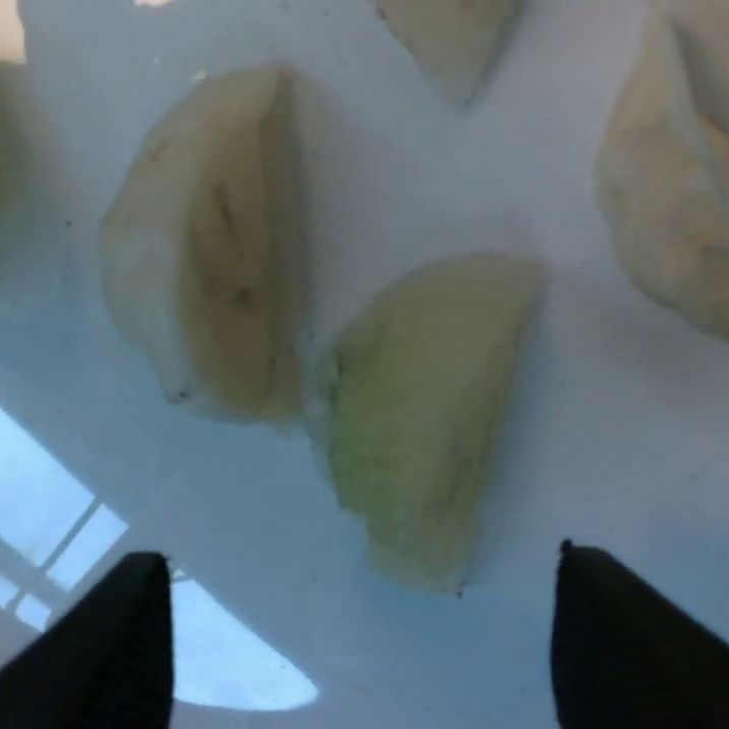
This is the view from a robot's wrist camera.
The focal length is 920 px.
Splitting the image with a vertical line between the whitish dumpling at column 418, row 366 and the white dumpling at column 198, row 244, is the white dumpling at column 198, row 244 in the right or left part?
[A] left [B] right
A
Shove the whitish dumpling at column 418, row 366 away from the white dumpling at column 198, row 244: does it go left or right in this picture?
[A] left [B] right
B
